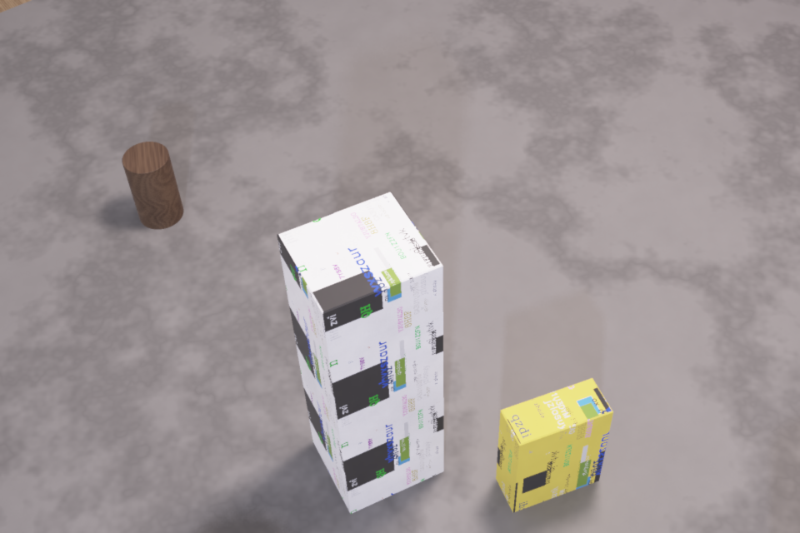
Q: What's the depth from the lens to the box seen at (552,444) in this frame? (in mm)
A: 697
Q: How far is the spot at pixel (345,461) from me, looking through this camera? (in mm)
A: 700
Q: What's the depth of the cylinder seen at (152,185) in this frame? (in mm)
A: 896
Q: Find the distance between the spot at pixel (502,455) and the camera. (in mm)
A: 729
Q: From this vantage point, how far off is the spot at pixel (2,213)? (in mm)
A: 955
